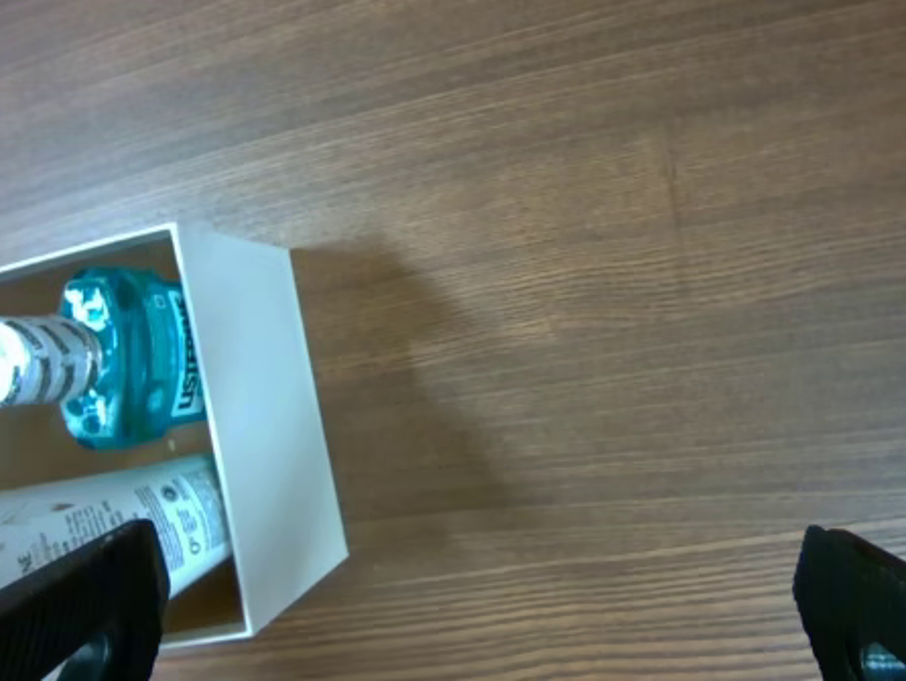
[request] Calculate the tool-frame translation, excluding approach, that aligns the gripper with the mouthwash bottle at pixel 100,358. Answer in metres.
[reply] left 0.156 m / down 0.051 m
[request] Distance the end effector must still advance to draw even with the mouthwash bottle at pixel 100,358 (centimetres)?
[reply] ~15.2 cm
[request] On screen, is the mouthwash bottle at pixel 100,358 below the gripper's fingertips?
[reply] no
